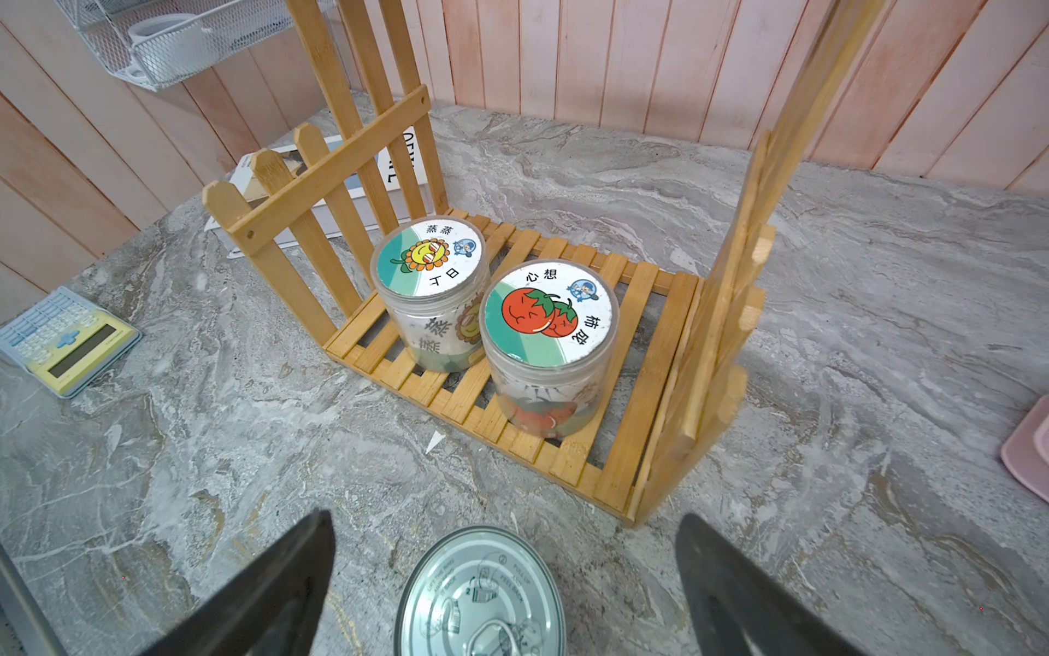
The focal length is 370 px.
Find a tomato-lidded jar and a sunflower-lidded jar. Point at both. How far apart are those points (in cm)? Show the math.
Tomato-lidded jar: pixel (548, 308), depth ≈ 22.2 cm
Sunflower-lidded jar: pixel (431, 274), depth ≈ 24.8 cm
Offset across the image ≈ 7.9 cm
Depth offset = 24.8 - 22.2 = 2.6 cm
Total distance = sqrt(offset across the image^2 + depth offset^2) = sqrt(7.9^2 + 2.6^2) = 8.3 cm
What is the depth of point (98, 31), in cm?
47.1
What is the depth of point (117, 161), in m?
0.531
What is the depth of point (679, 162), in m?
0.478
